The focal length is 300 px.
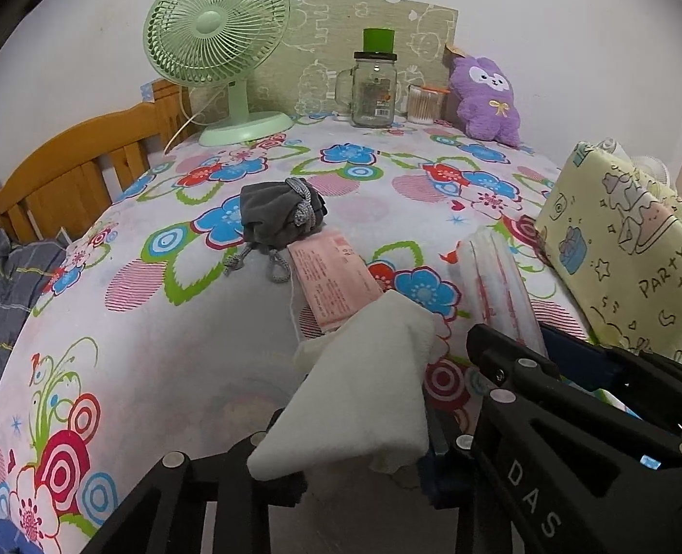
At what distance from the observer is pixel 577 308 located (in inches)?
6.31

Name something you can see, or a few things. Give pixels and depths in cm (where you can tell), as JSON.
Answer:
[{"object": "purple plush toy", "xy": [487, 100], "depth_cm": 43.3}, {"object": "green cap", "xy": [379, 41]}, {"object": "folded white cloth", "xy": [359, 395], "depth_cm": 7.0}, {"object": "green fan", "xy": [218, 56]}, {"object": "pink packet", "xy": [332, 279], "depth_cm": 16.7}, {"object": "grey drawstring pouch", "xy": [281, 211], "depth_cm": 18.5}]

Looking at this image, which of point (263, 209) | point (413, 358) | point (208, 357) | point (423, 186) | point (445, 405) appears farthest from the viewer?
point (423, 186)

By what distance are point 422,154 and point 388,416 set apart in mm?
367

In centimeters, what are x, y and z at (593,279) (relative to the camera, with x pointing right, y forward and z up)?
(16.1, 14.1, 0.3)

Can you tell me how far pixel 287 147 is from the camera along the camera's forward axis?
383mm

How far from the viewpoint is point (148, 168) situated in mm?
581

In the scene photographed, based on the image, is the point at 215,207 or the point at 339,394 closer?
the point at 339,394

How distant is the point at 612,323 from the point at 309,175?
0.295 m

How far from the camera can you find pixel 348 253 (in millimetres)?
183

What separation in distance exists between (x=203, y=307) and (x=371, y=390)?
0.432ft

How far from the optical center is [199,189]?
293 mm

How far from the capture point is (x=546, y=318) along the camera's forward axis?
0.503 feet

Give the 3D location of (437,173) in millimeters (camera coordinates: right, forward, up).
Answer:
(107, 313, 120)

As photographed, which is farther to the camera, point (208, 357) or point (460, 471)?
point (208, 357)

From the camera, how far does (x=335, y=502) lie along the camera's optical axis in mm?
89

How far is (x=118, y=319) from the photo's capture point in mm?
159

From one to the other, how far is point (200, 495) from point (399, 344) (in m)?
0.074
